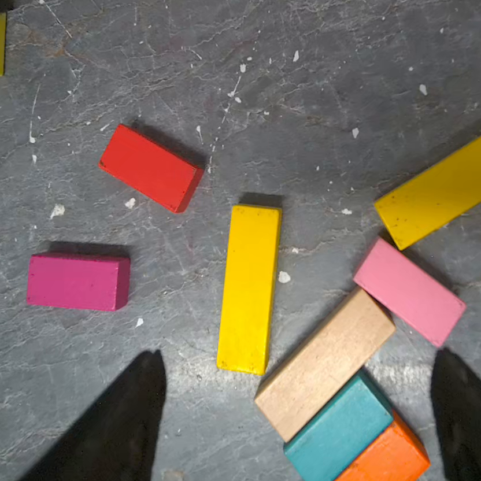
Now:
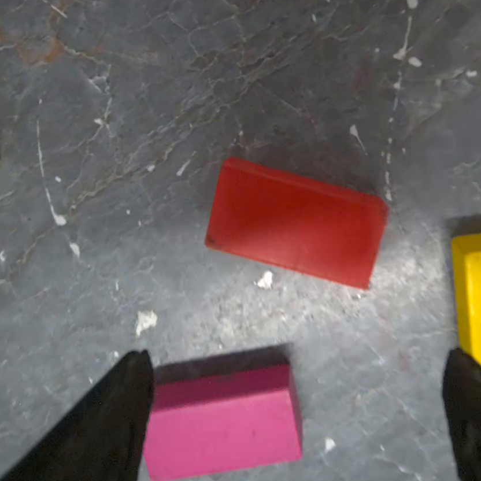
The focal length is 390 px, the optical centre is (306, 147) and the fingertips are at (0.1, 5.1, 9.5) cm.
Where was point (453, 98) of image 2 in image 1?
[254, 124]
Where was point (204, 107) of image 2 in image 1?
[125, 97]
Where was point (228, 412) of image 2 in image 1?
[80, 267]
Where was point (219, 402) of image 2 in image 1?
[79, 260]
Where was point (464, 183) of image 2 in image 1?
[251, 173]
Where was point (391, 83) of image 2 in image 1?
[223, 108]
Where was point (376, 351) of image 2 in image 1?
[181, 264]
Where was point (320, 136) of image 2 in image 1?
[180, 127]
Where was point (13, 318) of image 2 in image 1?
out of view
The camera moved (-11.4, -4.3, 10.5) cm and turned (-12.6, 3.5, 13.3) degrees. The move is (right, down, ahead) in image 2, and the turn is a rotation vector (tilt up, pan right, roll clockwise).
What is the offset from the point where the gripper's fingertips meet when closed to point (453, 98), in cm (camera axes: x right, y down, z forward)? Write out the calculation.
Match in image 1: (254, 124)
Lens distortion: small
With the camera's turn undone = (254, 124) rotated by (12.6, -3.5, -13.3) degrees = (213, 52)
Shift in x = 213 - 453 = -240 px
Pixels from centre = 213 - 306 = -93 px
Depth = (focal length * move right - pixels from centre * move ahead) / shift = (390 * (-11.4) - (-93) * 10.5) / (-240) = (-4446 - (-976.5)) / (-240) = -3469.5 / (-240) = 14.5 cm
Right of the camera = (x - centre x) * depth / focal length = (453 - 306) * 14.5 / 390 = 5.5 cm
Down from the camera = (y - centre y) * depth / focal length = (98 - 147) * 14.5 / 390 = -1.8 cm
From the fingertips = (right, down, depth) - fingertips = (5.5, -1.8, 14.5) - (0.1, 5.1, 9.5) = (5.4, -6.9, 5.0) cm
Is that point where the fingertips would close? no
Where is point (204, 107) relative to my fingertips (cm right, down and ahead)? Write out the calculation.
Match in image 1: (125, 97)
Lens distortion: small
With the camera's turn undone = (125, 97) rotated by (12.6, -3.5, -13.3) degrees = (69, 54)
Shift in x = 69 - 204 = -135 px
Pixels from centre = 69 - 306 = -237 px
Depth = (focal length * move right - pixels from centre * move ahead) / shift = (390 * (-11.4) - (-237) * 10.5) / (-135) = (-4446 - (-2488.5)) / (-135) = -1957.5 / (-135) = 14.5 cm
Right of the camera = (x - centre x) * depth / focal length = (204 - 306) * 14.5 / 390 = -3.8 cm
Down from the camera = (y - centre y) * depth / focal length = (107 - 147) * 14.5 / 390 = -1.5 cm
From the fingertips = (right, down, depth) - fingertips = (-3.8, -1.5, 14.5) - (0.1, 5.1, 9.5) = (-3.9, -6.6, 5.0) cm
Is that point where the fingertips would close? no
